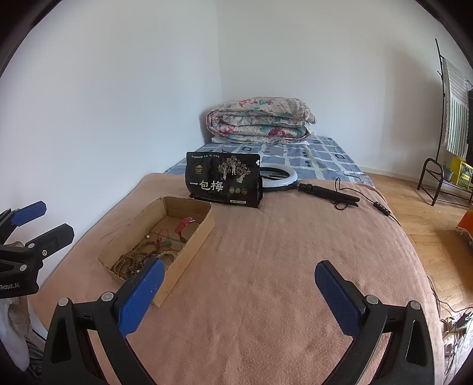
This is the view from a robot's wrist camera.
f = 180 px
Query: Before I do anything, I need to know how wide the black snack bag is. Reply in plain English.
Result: 147 millimetres
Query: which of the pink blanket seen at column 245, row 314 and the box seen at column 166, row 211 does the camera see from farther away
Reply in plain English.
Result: The box, I'd say.
